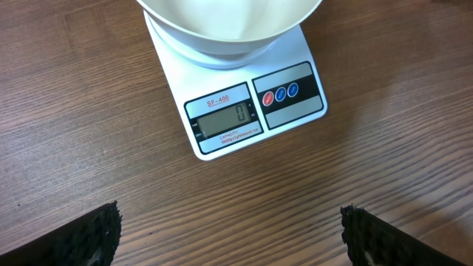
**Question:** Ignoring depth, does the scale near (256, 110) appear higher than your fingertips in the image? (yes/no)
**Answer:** yes

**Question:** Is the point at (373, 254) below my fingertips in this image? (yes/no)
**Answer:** yes

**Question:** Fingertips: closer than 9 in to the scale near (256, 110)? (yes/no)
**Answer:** yes

